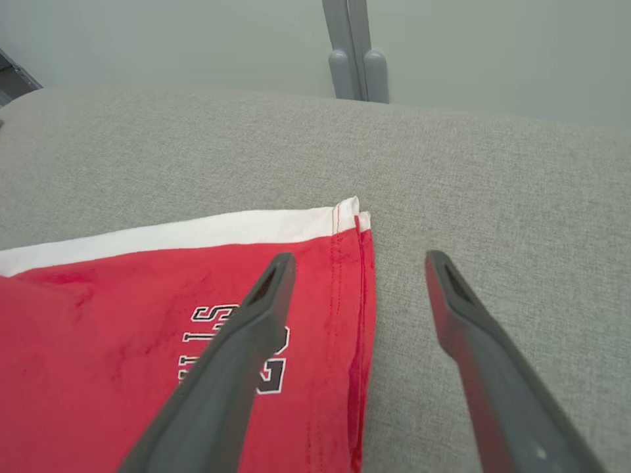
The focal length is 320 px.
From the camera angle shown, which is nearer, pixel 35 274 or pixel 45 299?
pixel 45 299

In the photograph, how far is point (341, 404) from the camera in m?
0.16

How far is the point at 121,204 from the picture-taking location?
0.952ft

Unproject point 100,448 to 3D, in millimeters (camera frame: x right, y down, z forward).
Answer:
(-112, 111, 174)

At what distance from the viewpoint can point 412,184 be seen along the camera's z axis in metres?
0.23

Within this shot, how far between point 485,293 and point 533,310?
2.7 cm

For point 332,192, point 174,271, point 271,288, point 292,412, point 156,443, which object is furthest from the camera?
point 332,192

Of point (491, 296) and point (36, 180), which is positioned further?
point (36, 180)

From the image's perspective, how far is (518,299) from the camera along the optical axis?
0.575 ft

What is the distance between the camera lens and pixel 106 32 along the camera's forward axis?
29.35 inches

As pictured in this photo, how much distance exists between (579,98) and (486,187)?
44.4cm

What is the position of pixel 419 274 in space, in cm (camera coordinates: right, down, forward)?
(6.5, 2.4, 19.6)

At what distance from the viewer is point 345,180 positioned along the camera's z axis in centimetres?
25.0

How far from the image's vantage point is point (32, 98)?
1.565 ft

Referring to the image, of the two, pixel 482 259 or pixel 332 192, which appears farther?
pixel 332 192

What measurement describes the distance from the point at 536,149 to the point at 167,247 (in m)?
0.29

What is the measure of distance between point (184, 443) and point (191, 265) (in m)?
0.18

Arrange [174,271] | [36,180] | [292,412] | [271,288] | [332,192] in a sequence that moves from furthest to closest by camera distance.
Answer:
[36,180] → [332,192] → [174,271] → [292,412] → [271,288]

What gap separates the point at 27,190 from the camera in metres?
0.34

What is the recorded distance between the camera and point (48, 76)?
3.188ft

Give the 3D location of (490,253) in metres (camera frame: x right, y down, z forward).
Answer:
(0.109, 0.011, 0.193)

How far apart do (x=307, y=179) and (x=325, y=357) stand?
0.14m

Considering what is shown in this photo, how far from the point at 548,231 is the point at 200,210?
250mm
